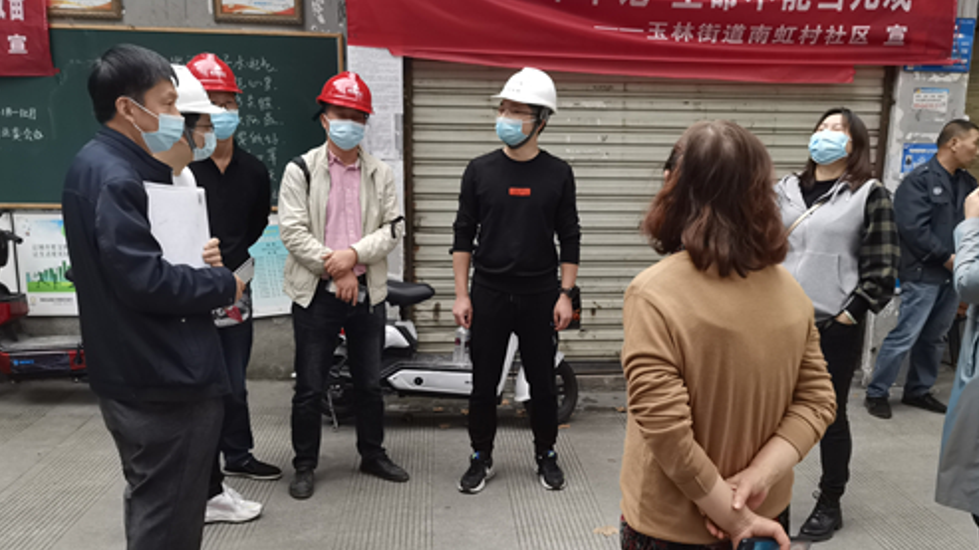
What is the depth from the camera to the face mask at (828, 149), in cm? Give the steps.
Edges: (808, 146), (847, 146)
Real size across the line of sight ≈ 14.3 cm
Apparent size = 847 − 808 = 39 px
Focal length ≈ 930 px
Distance = focal length × real size ÷ apparent size = 930 × 14.3 ÷ 39 = 341.0 cm
